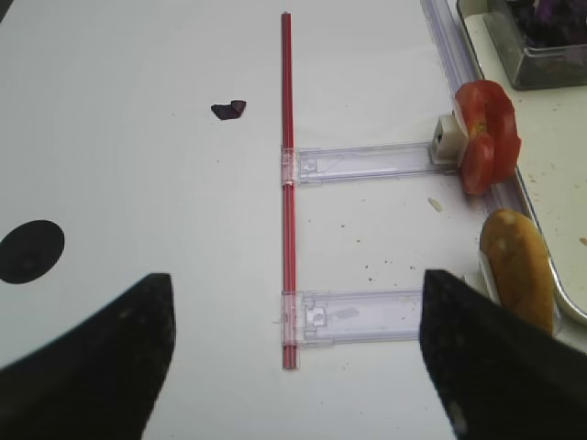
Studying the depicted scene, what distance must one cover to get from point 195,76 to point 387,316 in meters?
0.321

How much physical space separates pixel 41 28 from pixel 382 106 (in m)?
0.434

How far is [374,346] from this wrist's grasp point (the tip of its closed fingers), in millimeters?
216

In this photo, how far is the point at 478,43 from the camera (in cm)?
46.8

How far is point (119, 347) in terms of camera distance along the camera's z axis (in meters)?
0.088

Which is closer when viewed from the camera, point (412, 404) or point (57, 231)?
point (412, 404)

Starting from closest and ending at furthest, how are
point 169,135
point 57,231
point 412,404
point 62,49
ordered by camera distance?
point 412,404 < point 57,231 < point 169,135 < point 62,49

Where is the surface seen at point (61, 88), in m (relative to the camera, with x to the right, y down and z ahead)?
(-0.254, -0.121, 0.496)

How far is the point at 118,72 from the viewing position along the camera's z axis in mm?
501

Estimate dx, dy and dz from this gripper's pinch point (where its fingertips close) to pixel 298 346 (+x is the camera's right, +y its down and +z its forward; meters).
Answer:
(0.002, 0.077, 0.199)

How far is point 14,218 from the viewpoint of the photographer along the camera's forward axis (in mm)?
406

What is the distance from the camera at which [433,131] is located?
41.4 centimetres

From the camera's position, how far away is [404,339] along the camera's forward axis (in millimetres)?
316

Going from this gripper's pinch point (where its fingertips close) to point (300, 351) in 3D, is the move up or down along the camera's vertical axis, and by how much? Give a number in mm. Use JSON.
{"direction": "down", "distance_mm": 80}

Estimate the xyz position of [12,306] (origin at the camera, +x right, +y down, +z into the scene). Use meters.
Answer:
(-0.224, 0.085, 0.359)

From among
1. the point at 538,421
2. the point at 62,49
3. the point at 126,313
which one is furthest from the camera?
the point at 62,49

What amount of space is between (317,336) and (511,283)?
0.133 meters

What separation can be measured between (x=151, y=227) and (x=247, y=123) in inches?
5.38

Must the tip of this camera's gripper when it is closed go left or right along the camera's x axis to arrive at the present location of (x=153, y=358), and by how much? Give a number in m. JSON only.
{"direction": "left", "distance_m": 0.034}

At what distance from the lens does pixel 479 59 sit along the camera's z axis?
0.456 meters

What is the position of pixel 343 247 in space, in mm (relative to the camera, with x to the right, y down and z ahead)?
(39, 39, 359)

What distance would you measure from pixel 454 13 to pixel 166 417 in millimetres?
481

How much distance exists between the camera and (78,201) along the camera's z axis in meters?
0.409

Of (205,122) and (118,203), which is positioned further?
(205,122)

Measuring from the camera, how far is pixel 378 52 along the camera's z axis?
478 mm

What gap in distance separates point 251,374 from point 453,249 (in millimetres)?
178

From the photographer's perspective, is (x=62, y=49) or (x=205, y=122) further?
(x=62, y=49)
